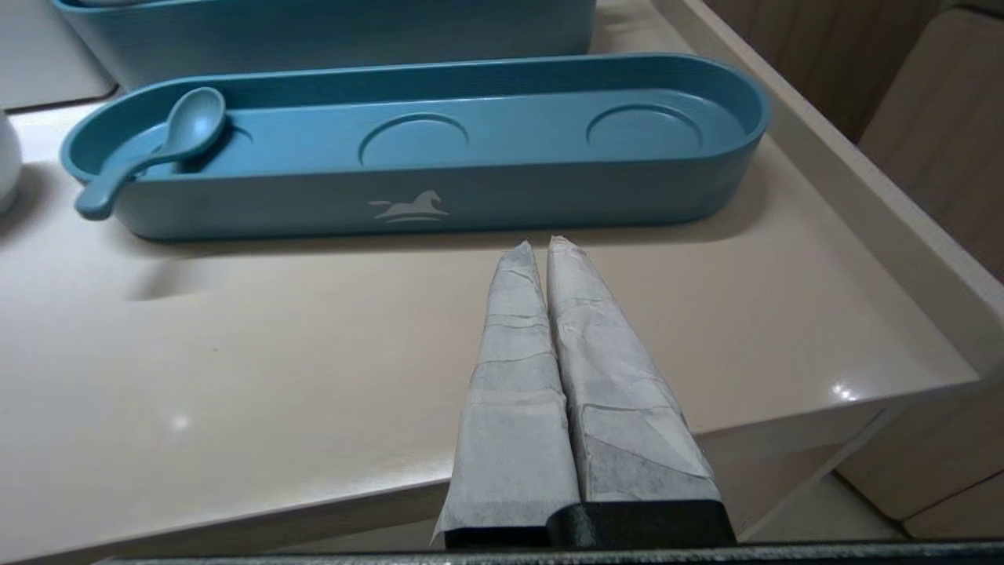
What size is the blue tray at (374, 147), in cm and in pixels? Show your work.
True size ≈ 38.9 cm
Opposite edges: (62, 158), (761, 135)
Size in the image = √((761 − 62)² + (158 − 135)²) = 699 px
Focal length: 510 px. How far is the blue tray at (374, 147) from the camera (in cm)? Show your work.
Distance = focal length × true size ÷ size in the image = 510 × 38.9 ÷ 699 = 28.4 cm
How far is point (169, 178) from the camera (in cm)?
26.7
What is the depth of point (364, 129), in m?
0.33
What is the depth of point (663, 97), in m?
0.33
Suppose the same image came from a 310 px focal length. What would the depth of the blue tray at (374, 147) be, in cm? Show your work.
Distance = focal length × true size ÷ size in the image = 310 × 38.9 ÷ 699 = 17.3 cm
